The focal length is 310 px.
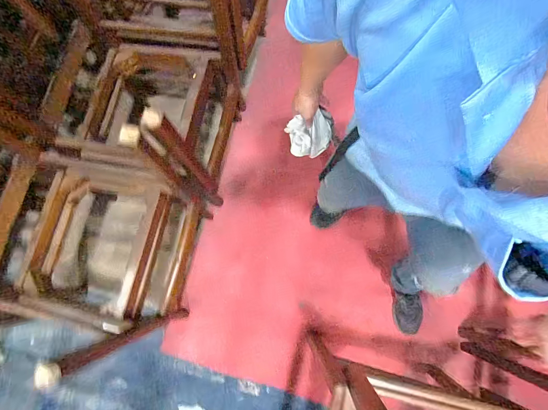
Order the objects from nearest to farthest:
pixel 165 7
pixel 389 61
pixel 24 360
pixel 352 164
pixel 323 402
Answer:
1. pixel 389 61
2. pixel 352 164
3. pixel 165 7
4. pixel 323 402
5. pixel 24 360

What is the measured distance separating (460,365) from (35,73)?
1.887m

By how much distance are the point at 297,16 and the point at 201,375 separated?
1.371m

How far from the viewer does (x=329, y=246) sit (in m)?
1.525

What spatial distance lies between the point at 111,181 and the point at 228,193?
51.0 cm

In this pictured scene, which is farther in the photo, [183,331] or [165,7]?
[183,331]

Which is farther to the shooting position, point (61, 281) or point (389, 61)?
point (61, 281)

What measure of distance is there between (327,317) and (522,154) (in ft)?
4.263

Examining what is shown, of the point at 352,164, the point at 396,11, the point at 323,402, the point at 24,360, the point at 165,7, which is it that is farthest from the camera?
the point at 24,360

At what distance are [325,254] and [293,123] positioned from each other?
34.56 inches

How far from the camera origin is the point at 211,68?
107.7cm

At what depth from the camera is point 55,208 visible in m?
1.028

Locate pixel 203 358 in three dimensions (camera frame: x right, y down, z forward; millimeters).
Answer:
(-296, 647, 1321)

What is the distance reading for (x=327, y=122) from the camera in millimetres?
807

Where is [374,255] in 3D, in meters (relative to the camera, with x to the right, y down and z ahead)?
(0.449, 0.226, 1.395)

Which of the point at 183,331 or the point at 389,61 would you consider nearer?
the point at 389,61

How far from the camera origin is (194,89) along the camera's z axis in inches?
45.95

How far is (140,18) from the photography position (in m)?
1.048

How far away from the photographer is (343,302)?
1443 mm

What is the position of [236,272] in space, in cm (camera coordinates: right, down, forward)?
(-17.5, 31.3, 144.7)

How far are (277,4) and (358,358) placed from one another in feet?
4.911

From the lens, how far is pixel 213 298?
139.1cm

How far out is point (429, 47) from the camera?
0.695ft
